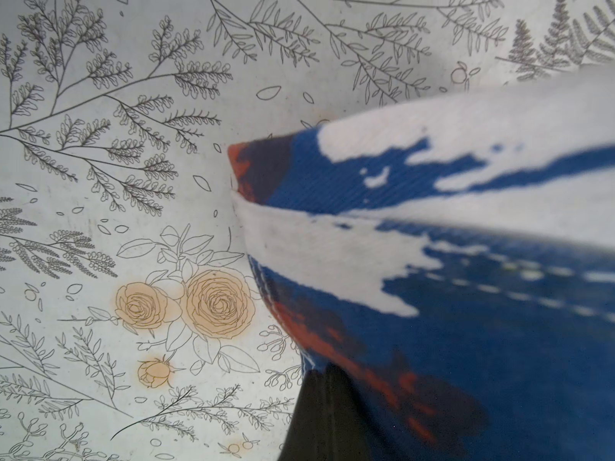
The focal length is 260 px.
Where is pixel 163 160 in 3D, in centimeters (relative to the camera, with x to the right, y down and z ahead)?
(-6.8, -3.1, 12.7)

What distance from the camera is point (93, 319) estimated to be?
0.482 feet

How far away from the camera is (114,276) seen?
0.462 ft

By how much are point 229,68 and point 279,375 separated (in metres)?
0.15

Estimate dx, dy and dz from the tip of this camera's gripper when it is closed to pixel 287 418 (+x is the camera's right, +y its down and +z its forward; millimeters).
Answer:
(-17, 59, 67)

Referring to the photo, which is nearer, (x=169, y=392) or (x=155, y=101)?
(x=155, y=101)

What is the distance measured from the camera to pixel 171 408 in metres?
0.16

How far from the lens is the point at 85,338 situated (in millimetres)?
150

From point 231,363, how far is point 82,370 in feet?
0.28

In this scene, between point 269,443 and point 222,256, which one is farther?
point 269,443

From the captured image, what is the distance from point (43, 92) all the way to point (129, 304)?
0.326ft

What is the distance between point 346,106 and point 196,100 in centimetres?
6.8

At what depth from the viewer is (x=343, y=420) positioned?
67 mm

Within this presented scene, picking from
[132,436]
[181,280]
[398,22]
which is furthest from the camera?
[132,436]

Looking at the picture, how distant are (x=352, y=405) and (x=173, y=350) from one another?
119 millimetres

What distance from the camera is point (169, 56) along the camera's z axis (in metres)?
0.12

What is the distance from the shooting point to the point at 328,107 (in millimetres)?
120

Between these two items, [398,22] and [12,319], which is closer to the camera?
[398,22]

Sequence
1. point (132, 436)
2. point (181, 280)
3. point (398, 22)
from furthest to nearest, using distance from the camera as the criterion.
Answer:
point (132, 436), point (181, 280), point (398, 22)

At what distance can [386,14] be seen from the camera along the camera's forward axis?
0.11 m

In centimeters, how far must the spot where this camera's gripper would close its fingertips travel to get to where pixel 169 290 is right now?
9.4

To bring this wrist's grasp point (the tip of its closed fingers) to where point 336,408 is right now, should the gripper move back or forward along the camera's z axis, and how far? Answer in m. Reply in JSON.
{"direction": "back", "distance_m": 0.023}

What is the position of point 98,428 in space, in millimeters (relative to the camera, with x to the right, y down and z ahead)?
(-127, 113, 164)

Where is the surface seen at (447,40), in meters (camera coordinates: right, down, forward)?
(0.062, -0.079, 0.112)

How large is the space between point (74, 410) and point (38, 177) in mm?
128

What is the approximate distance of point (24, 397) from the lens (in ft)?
0.52

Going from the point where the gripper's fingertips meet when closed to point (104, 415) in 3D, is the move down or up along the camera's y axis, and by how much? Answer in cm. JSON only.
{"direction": "down", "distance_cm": 5.3}
